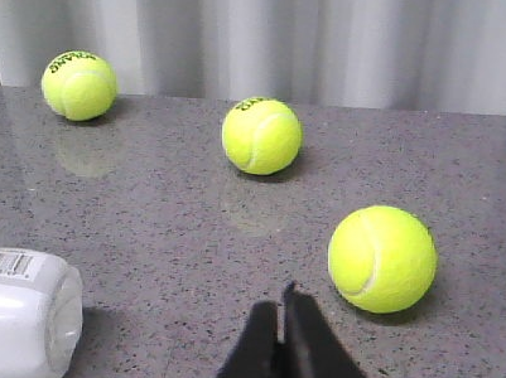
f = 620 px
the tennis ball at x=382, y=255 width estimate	6.6 cm.
